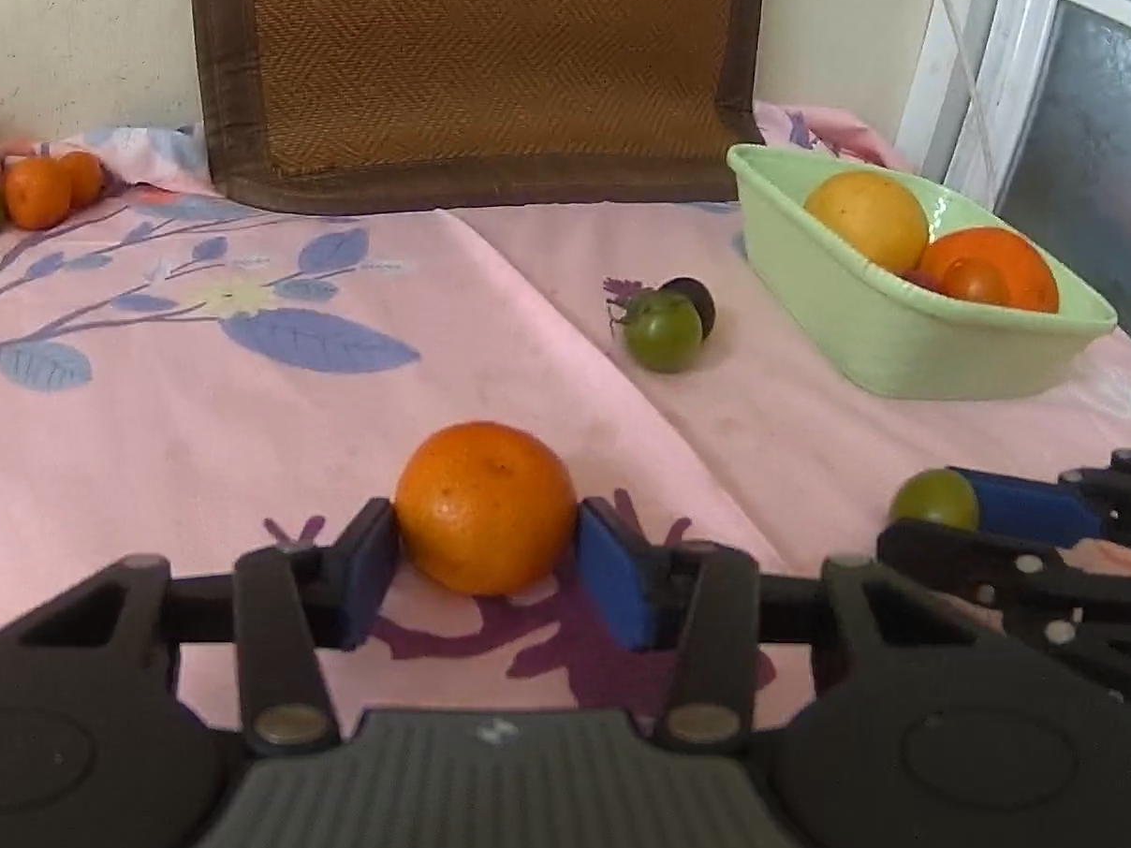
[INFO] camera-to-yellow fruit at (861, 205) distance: 27.5 cm
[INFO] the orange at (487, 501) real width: 3.8 cm
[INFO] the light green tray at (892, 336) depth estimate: 22.8 cm
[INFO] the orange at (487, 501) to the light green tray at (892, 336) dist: 17.7 cm
